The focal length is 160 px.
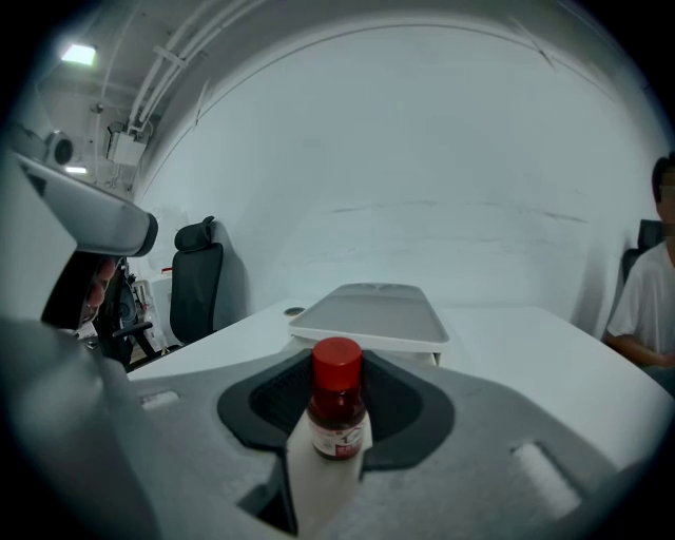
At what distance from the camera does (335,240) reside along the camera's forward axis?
1.728ft

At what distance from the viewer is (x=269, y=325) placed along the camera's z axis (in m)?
0.381

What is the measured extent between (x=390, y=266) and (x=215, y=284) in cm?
73.8

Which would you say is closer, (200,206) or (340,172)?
(340,172)

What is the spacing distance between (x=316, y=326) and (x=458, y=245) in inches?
17.97

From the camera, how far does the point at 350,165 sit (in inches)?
18.55

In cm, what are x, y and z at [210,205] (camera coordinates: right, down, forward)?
(-73.2, -36.6, 72.4)

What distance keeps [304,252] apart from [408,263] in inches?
14.09

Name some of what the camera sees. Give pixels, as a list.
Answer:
- box [370, 313]
- bottle [338, 406]

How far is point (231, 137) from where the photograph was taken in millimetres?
624

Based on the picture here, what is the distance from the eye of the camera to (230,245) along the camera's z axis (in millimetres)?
697

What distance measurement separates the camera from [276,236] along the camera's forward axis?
599 mm

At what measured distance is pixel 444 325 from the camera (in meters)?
0.327

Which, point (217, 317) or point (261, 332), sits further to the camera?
point (217, 317)

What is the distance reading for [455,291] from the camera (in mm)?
424

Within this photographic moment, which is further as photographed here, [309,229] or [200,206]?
[200,206]

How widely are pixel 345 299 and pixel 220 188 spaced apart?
89.1cm

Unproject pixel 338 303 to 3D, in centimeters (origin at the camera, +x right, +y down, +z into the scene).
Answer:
(-0.2, 6.1, 28.4)
